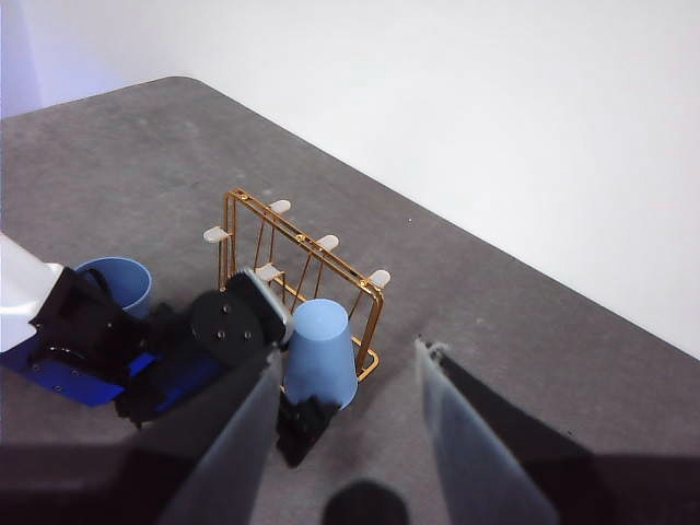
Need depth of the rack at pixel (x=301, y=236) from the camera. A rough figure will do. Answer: Maybe 523 mm.
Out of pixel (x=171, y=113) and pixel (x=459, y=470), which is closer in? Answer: Going with pixel (x=459, y=470).
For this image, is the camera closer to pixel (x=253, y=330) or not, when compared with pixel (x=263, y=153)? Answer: yes
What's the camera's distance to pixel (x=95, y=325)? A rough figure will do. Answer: The depth is 336 mm.
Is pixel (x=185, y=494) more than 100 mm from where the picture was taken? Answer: no
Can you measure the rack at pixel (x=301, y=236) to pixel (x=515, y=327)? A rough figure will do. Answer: Around 395 mm.
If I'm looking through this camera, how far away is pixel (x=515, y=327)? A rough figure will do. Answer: Approximately 748 mm.
